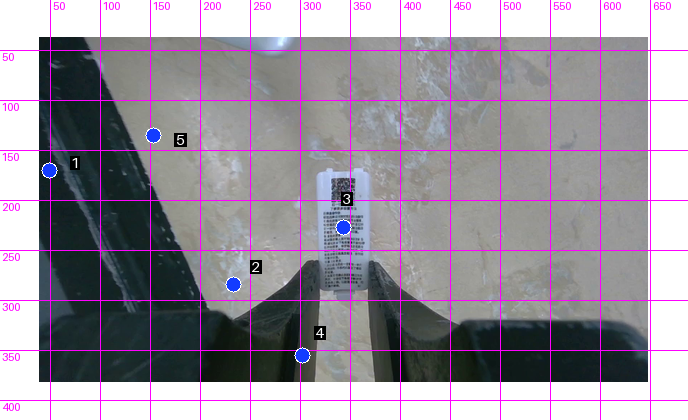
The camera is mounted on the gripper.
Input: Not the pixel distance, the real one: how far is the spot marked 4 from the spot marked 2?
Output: 20.7 cm or so.
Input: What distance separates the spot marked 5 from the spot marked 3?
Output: Approximately 21.5 cm.
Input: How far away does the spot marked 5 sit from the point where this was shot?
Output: It's roughly 26.1 cm from the lens.
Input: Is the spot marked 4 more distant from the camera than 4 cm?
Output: yes
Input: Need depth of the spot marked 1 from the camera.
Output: It's roughly 26.4 cm from the lens.
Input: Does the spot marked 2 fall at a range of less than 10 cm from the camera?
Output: no
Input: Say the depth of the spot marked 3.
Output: About 14.1 cm from the camera.
